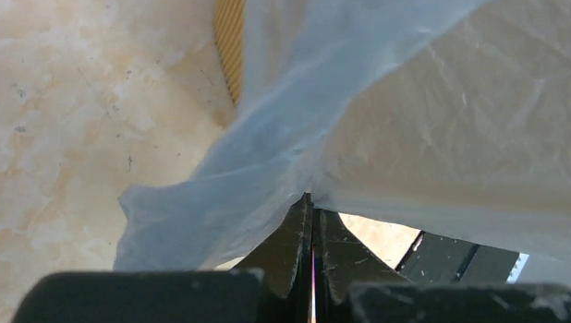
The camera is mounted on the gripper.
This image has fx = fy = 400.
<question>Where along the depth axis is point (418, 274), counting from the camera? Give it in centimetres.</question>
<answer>Around 37.1 cm</answer>
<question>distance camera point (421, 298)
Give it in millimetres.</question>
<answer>Around 32 mm</answer>
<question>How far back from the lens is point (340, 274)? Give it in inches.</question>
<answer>Around 3.1 in</answer>
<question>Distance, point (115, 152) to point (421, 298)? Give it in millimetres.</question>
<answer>Around 288 mm</answer>
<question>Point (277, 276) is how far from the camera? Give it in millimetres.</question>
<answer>Around 78 mm</answer>
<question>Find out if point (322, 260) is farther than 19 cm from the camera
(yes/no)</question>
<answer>No</answer>
